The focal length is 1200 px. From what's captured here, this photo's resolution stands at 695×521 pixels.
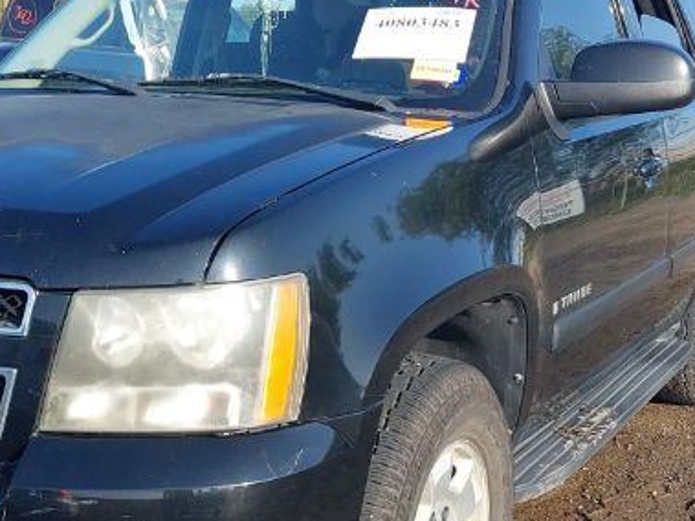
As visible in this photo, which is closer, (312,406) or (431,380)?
(312,406)

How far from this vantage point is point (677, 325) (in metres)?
5.03

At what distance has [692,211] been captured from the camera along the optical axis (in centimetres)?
468

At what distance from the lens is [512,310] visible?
3138 millimetres

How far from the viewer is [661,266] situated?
4.38 metres

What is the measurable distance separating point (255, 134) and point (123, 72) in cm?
109

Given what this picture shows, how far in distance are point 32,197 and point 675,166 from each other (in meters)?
2.74

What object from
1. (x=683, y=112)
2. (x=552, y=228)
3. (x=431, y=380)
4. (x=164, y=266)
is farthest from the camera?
(x=683, y=112)

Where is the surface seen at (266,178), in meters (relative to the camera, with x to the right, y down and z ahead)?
(-0.16, -0.16, 2.41)

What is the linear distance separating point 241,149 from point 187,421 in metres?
0.71

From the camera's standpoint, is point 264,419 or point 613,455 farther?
point 613,455

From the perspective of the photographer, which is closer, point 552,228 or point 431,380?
point 431,380

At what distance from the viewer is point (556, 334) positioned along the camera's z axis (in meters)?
3.40

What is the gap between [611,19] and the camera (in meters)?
4.15

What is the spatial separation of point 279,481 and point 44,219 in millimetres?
654

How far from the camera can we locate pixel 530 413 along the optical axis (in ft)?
11.2

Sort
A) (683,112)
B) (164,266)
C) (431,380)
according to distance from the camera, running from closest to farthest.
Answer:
1. (164,266)
2. (431,380)
3. (683,112)

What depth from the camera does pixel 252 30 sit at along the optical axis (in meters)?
3.66

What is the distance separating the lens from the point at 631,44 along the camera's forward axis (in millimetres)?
3381

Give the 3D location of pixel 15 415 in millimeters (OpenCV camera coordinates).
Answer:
(-601, 281, 2118)

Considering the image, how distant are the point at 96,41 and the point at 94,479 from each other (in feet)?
7.13

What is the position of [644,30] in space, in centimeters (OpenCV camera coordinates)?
(106, -83, 453)

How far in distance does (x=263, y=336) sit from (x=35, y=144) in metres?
0.88
